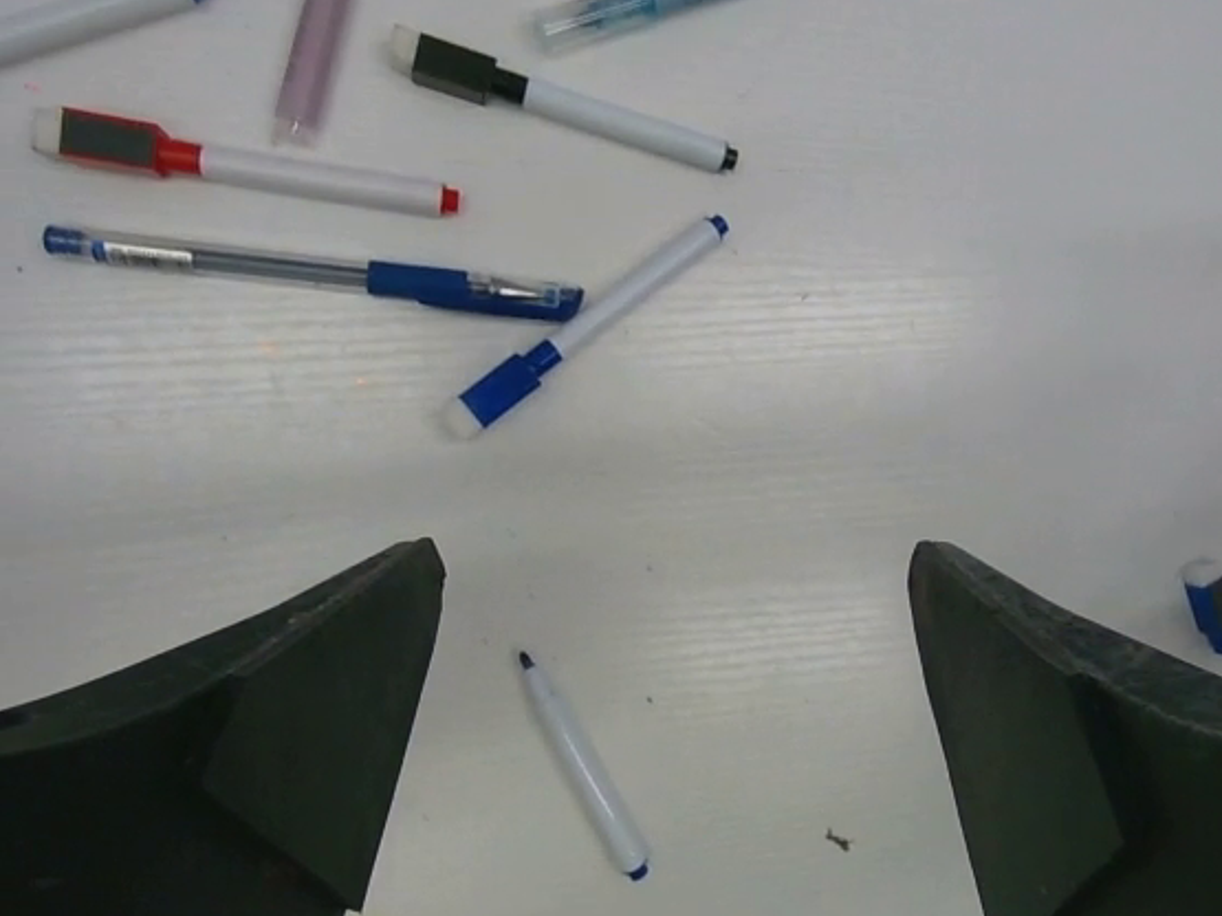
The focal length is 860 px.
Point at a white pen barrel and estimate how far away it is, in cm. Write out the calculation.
Location: (650, 133)
Endpoints: (527, 93), (725, 159)
Apparent size = sqrt((725 - 527)^2 + (159 - 93)^2) = 209 px
Physical size ≈ 6.6 cm
Depth = focal length * physical size / apparent size = 860 * 6.6 / 209 = 27.2 cm
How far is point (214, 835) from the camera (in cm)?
8.3
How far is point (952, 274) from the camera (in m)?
0.32
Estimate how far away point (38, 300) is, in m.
0.24
